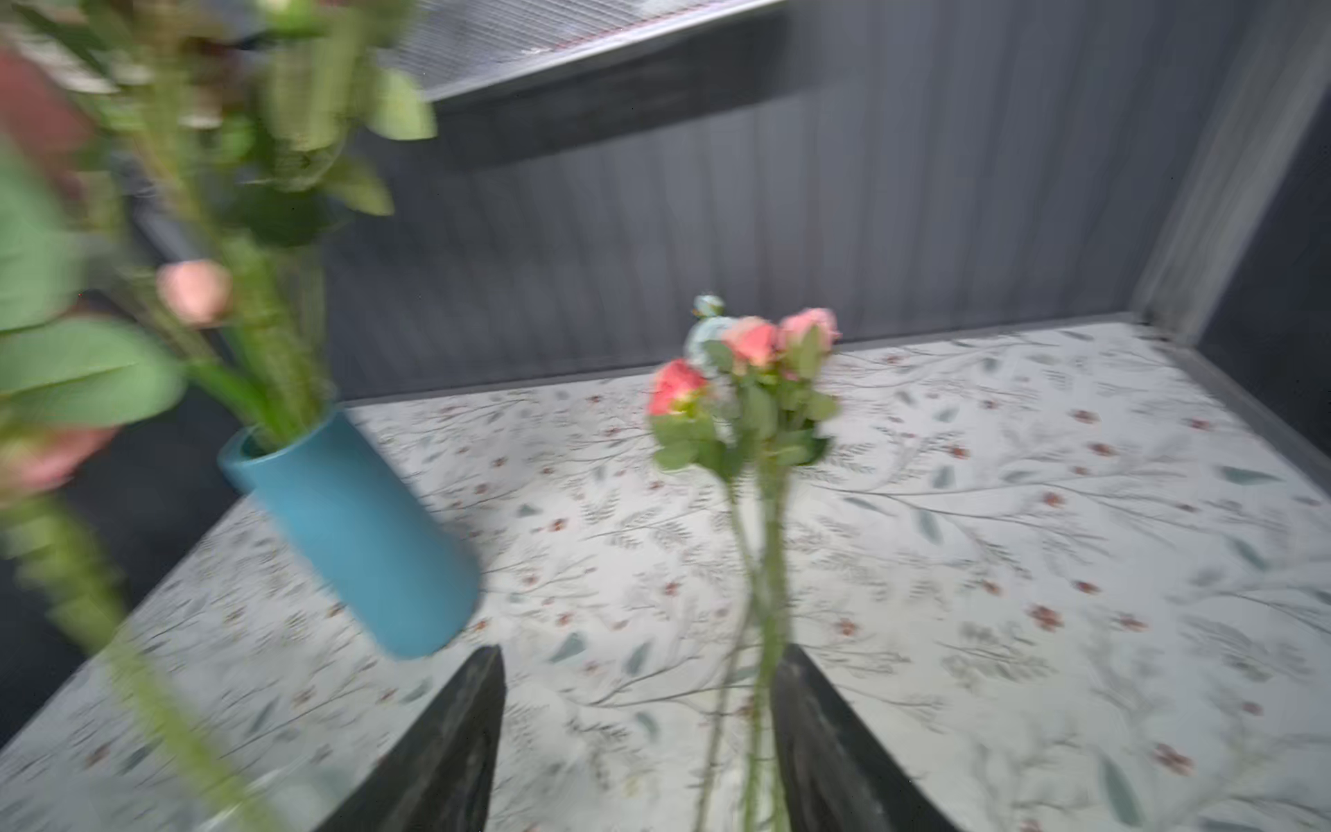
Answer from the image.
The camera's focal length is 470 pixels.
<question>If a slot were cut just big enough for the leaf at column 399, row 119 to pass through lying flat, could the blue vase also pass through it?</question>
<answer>no</answer>
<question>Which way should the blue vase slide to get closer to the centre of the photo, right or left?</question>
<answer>right</answer>
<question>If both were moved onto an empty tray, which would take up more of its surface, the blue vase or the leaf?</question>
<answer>the blue vase</answer>
